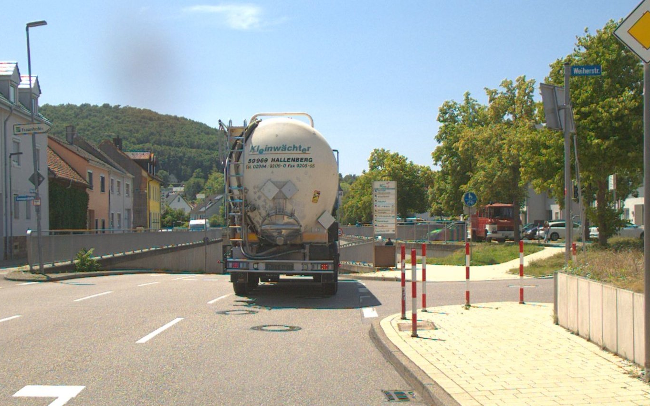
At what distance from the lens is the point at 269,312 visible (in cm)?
1438

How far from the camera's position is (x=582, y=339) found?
9230 mm

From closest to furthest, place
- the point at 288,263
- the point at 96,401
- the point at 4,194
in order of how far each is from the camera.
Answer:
1. the point at 96,401
2. the point at 288,263
3. the point at 4,194

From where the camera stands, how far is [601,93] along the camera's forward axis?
2783 centimetres

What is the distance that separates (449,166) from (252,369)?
43.3 m

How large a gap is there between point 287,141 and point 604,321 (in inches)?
340

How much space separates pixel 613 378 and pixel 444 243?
3918 cm

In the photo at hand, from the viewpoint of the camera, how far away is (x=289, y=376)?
813 cm

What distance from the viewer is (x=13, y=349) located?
31.0ft

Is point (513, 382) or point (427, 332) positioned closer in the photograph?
point (513, 382)

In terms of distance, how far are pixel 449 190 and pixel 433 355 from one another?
43901mm

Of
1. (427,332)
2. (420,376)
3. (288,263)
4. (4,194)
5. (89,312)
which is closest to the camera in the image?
(420,376)

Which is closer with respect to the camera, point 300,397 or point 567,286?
point 300,397

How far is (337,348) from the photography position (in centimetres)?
999

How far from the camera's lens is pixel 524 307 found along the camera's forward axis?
12.9 metres

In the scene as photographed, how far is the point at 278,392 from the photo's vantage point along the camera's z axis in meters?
7.21

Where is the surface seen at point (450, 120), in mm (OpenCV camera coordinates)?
(8494, -5336, 53014)

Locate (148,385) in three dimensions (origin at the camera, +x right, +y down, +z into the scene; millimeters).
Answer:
(-1738, 1714, 7479)

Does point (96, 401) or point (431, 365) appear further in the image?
point (431, 365)

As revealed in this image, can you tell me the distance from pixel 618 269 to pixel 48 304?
1110 centimetres

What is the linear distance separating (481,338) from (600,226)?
21019 mm

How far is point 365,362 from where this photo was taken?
900 centimetres

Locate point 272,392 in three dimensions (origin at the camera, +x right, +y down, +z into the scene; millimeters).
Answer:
(-493, 1703, 7203)
